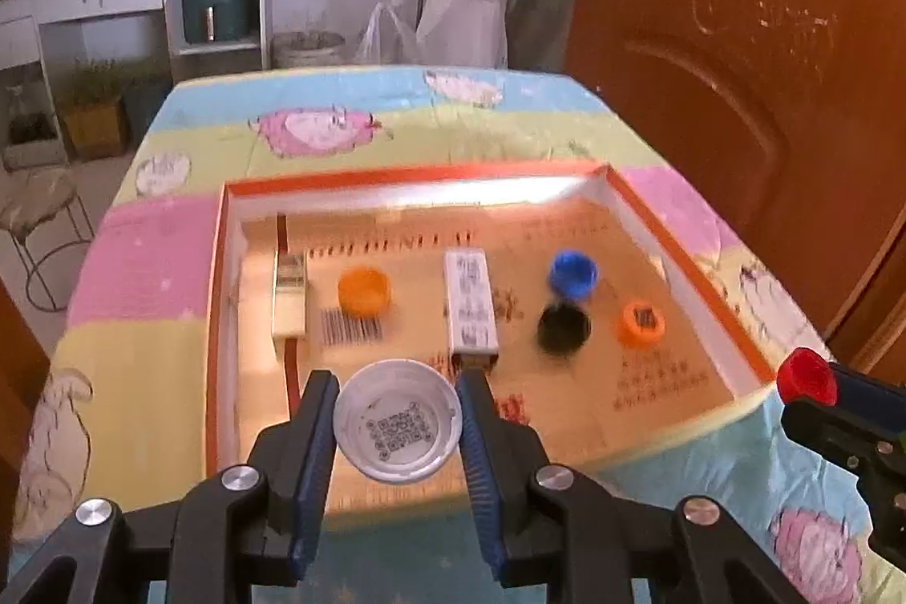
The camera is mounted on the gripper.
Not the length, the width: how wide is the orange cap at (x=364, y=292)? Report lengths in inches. Probably around 1.2 inches.
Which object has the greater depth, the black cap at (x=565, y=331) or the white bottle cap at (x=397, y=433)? My answer is the black cap.
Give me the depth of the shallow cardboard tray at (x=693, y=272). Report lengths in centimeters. Estimated at 28.7 centimeters.
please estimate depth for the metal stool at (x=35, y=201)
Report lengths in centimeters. I'd say 95.6 centimeters.
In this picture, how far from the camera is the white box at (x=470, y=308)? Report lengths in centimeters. The depth is 26.6 centimeters.
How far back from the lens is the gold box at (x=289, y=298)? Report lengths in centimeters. I'd say 25.6 centimeters.
